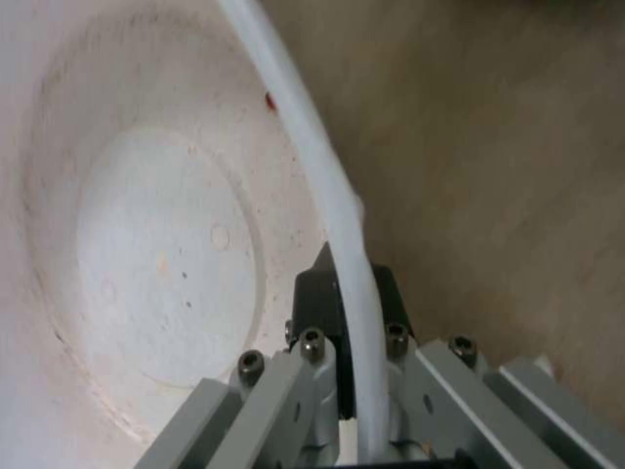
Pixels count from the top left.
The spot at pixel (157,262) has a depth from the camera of eighteen centimetres.
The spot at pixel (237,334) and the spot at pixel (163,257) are five centimetres apart.
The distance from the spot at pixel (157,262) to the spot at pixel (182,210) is three centimetres.
